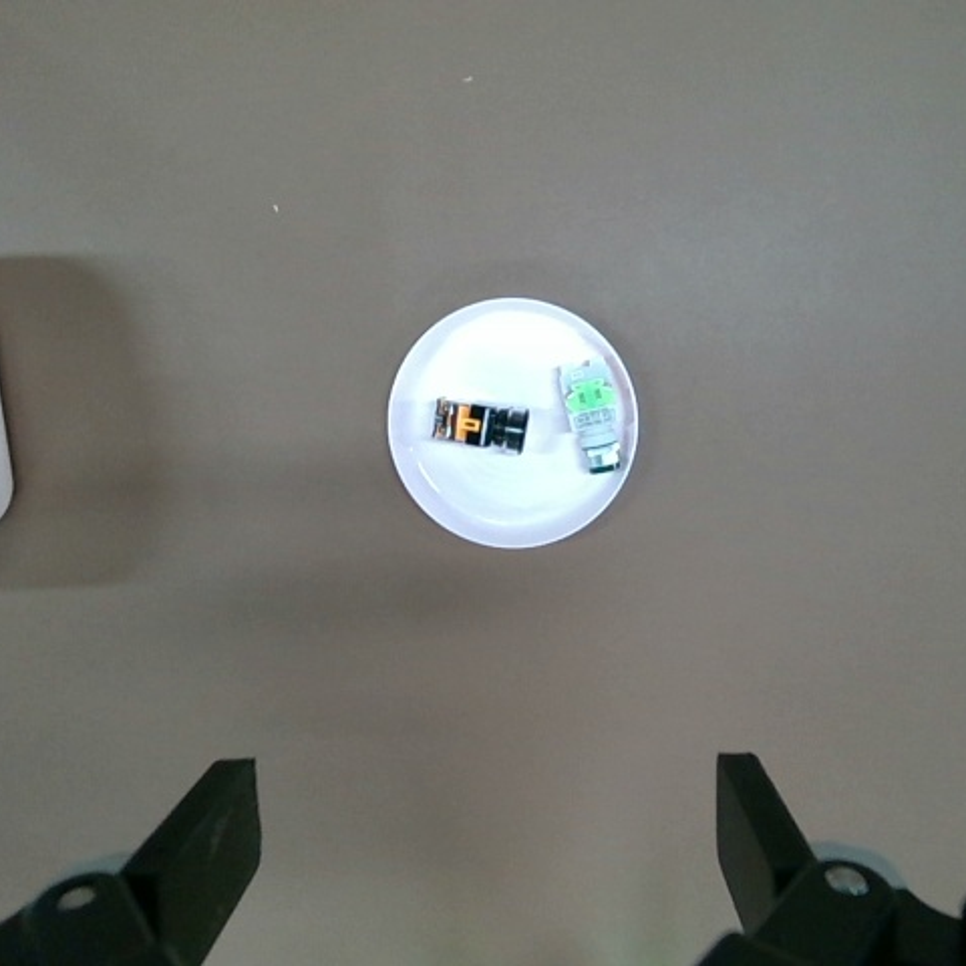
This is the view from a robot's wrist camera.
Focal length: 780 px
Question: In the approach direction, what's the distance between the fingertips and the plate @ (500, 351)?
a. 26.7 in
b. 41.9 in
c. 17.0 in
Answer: c

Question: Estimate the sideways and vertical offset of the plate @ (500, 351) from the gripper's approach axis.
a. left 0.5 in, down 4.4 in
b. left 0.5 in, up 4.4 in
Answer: b

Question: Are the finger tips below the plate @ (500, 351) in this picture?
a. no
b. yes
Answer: b

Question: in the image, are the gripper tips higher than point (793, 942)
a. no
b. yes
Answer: b

